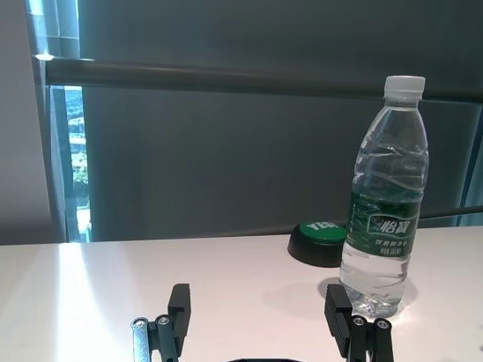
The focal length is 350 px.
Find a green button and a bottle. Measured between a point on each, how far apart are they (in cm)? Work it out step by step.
Green button: pixel (323, 231), depth ≈ 44.7 cm
Bottle: pixel (393, 157), depth ≈ 28.8 cm
Difference across the image ≈ 7.9 cm
Depth difference = 44.7 - 28.8 = 15.9 cm
Total distance = √(difference across the image² + depth difference²) = √(7.9² + 15.9²) = 17.8 cm
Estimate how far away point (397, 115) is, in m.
0.29
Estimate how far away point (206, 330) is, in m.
0.31
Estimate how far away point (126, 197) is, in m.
0.91
